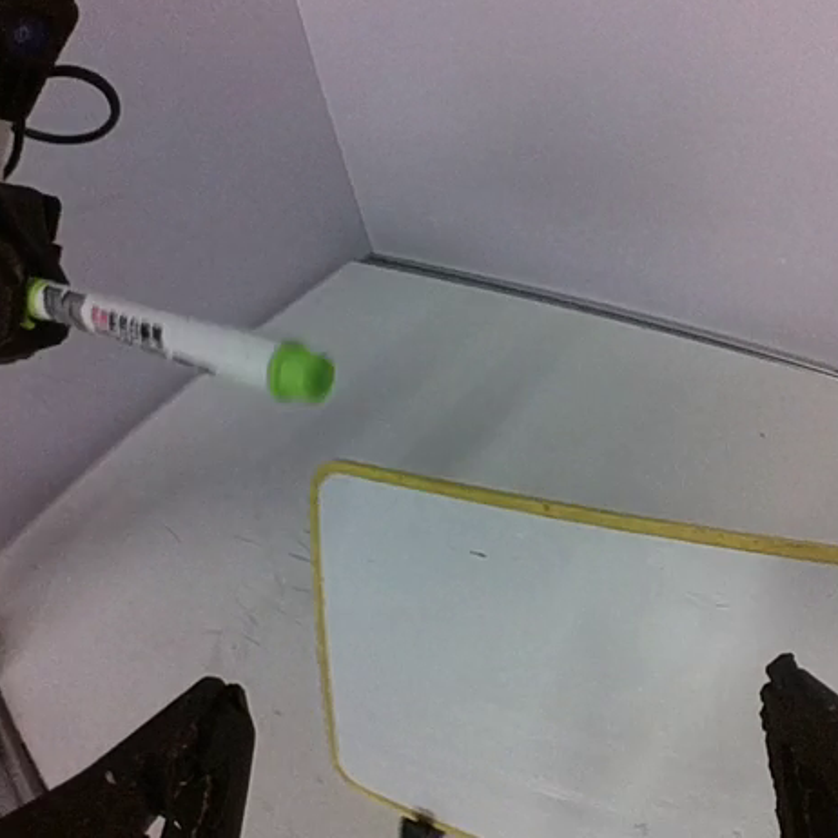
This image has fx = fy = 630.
> Required end-effector translation to the marker at pixel (292, 374)? Measure in cm. No need to be exact. Write numbers in words.
Four centimetres to the left; five centimetres up; three centimetres forward.
> Quick check: fingertips to the whiteboard at pixel (543, 666), along the approach axis, how far? Measure in cm. No need to be exact. Write numbers in words.
Twelve centimetres.
> Relative to where the hand is now, is the whiteboard at pixel (543, 666) left or right?
Right.
